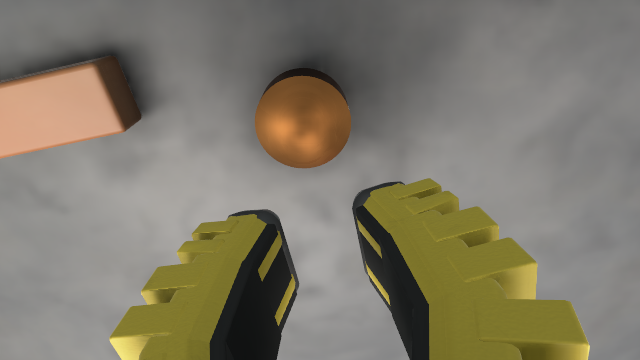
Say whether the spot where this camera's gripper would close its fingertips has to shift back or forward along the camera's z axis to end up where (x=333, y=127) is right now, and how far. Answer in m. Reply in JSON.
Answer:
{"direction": "forward", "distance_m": 0.023}

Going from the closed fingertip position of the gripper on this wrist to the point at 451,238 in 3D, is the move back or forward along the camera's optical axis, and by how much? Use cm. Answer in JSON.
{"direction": "back", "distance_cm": 3.0}

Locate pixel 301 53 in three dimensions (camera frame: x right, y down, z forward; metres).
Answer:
(-0.007, -0.048, 0.147)

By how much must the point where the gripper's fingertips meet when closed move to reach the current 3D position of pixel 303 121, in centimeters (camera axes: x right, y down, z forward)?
(-0.7, -4.5, 2.0)

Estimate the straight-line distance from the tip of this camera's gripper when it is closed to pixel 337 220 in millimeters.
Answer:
65

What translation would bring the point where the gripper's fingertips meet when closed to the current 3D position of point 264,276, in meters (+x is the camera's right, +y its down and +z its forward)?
(-0.017, 0.002, -0.012)

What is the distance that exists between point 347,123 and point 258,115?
33 mm

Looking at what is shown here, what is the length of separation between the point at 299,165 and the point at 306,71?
3.5cm

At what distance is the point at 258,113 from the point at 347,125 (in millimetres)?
33

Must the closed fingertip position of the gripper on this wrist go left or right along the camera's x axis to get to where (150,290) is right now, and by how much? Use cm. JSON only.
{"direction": "left", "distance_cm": 4.2}

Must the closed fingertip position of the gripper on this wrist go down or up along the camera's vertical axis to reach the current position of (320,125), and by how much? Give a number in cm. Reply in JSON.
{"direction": "up", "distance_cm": 4.3}

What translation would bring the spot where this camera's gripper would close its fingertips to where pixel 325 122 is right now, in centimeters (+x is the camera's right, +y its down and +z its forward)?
(0.0, -4.4, 2.0)

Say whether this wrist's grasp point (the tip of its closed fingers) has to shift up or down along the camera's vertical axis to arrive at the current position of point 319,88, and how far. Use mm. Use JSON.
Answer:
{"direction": "up", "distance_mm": 56}

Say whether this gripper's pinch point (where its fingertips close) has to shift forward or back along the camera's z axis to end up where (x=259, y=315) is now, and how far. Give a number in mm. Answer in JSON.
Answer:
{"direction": "back", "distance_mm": 19}

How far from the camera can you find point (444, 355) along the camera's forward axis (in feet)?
0.204

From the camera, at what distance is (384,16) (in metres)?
0.141

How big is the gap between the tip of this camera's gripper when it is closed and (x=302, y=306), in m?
0.099

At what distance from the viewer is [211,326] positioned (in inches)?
3.16

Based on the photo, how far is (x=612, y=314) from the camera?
21.1 cm

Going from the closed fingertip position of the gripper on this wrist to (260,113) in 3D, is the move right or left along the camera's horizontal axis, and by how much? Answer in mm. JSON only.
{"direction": "left", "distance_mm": 23}
